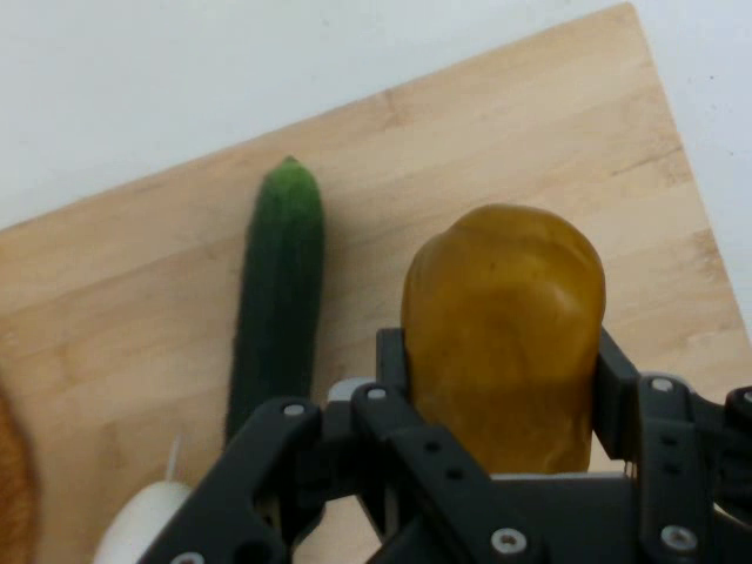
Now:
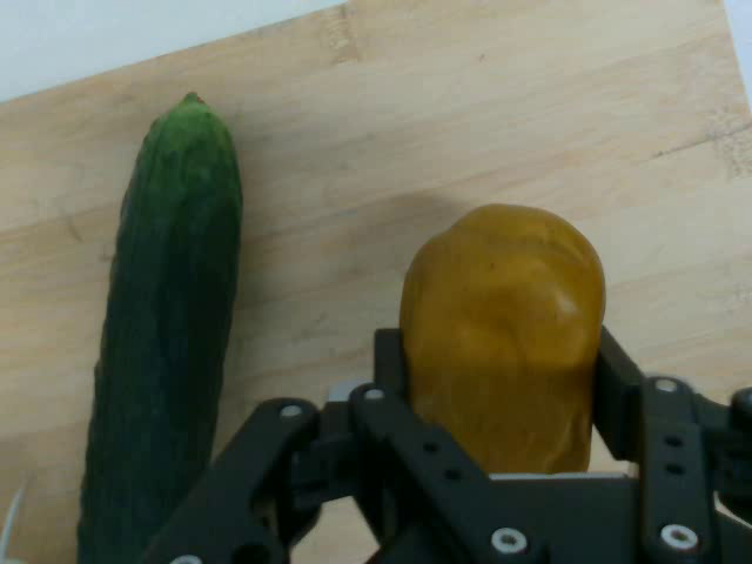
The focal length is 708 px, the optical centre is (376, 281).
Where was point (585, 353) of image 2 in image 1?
moved
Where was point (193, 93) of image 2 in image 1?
[290, 155]
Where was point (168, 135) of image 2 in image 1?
[275, 183]
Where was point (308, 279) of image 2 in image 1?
[372, 277]
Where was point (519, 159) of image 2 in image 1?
[516, 184]
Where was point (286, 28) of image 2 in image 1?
[349, 108]
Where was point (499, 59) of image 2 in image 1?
[497, 117]
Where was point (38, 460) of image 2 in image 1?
[190, 415]
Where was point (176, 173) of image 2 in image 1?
[282, 207]
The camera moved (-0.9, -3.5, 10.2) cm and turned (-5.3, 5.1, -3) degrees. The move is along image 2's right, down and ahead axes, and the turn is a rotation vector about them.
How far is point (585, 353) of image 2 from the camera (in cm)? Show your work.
Match in image 1: it moved, so can't triangulate
Depth by eye ≈ 16.7 cm
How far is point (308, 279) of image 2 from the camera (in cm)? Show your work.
Match in image 1: (372, 277)
Lens distortion: small
Corrected for the turn = (372, 277) rotated by (5.3, -5.1, 3) degrees = (311, 209)
Shift in y = 209 − 279 = -70 px
Pixels from centre = 209 − 281 = -72 px
Depth = (focal length × move down − pixels from centre × move ahead) / shift = (708 × (-3.5) − (-72) × 10.2) / (-70) = (-2478 − (-734.4)) / (-70) = -1743.6 / (-70) = 24.9 cm
